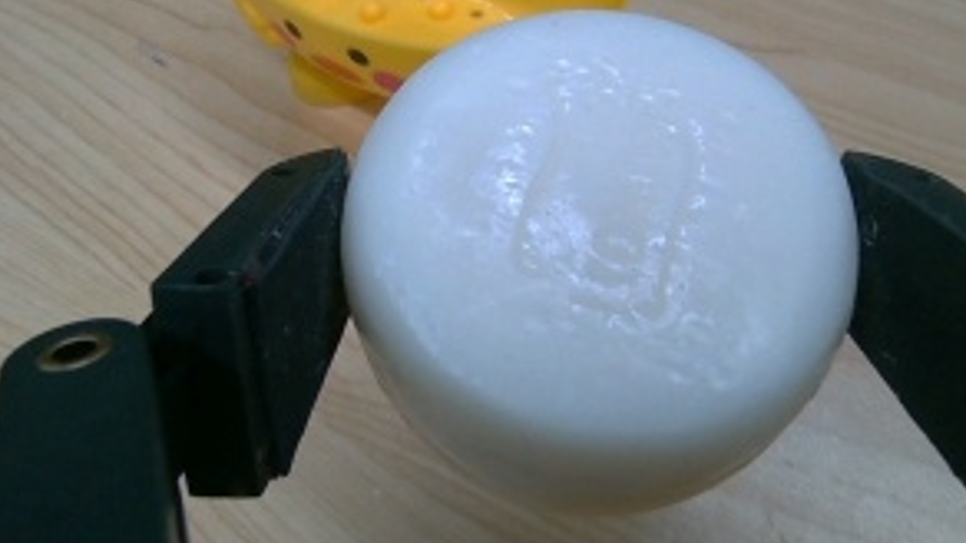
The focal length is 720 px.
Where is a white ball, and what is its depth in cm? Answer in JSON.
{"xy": [603, 246], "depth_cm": 7.6}
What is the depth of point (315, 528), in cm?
15.7
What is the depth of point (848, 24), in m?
0.253
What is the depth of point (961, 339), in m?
0.073
